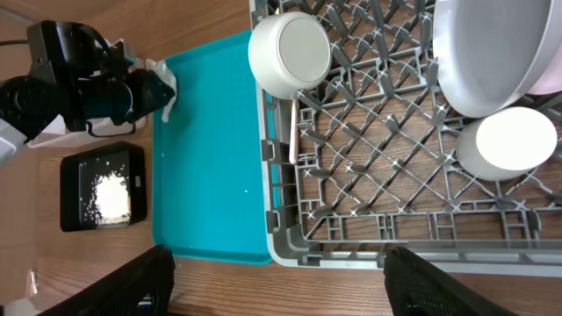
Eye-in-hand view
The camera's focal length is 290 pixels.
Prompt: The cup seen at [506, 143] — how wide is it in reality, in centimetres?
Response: 5.9 centimetres.

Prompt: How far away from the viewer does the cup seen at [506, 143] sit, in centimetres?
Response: 25.2 centimetres.

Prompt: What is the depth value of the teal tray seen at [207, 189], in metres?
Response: 0.547 metres.

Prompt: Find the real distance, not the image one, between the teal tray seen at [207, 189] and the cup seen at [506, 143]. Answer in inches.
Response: 17.9 inches.

